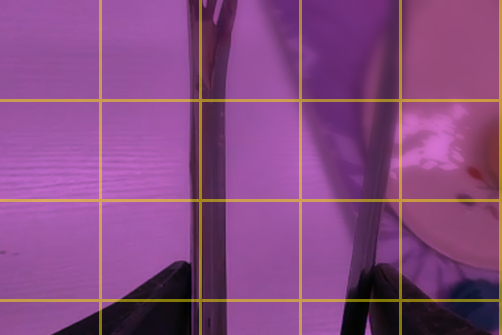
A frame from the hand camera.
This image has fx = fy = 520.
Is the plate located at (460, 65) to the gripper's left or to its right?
right
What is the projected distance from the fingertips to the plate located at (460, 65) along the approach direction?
223 millimetres
